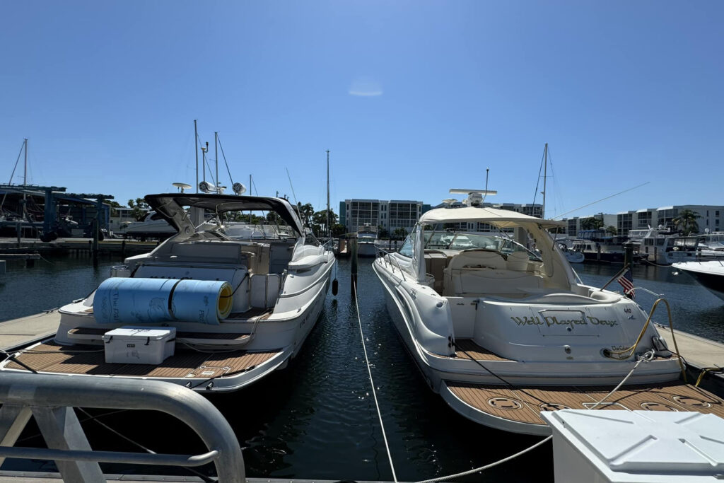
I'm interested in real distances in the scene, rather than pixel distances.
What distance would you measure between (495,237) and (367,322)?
14.9 ft

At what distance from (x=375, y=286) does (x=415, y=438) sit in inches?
588

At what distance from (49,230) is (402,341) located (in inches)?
2535

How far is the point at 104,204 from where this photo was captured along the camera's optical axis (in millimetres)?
71625

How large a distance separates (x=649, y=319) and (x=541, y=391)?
1.71 meters

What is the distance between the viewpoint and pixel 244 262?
7805mm

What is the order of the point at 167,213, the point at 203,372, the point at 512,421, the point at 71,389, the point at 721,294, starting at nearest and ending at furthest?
1. the point at 71,389
2. the point at 512,421
3. the point at 203,372
4. the point at 167,213
5. the point at 721,294

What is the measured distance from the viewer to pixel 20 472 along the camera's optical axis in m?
2.95

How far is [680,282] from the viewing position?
28.3m

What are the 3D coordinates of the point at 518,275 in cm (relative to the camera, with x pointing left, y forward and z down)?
(-293, 700, 64)

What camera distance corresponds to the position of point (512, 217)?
6242 millimetres

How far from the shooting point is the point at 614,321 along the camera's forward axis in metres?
5.05

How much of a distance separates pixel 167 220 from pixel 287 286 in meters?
3.38

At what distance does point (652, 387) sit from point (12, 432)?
6.11 metres

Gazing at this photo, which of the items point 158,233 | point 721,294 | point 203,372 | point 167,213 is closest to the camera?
point 203,372

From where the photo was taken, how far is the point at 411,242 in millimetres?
9406

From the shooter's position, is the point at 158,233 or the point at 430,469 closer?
the point at 430,469

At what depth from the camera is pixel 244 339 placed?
5266 millimetres

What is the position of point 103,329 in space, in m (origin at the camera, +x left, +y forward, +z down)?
(3.82, 5.52, 1.30)

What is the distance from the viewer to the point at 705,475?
1594 mm

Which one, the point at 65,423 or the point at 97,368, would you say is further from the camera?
the point at 97,368

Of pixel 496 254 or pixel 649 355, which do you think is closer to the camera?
pixel 649 355

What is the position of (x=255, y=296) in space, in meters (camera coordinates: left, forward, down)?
(1.91, 6.69, 0.99)
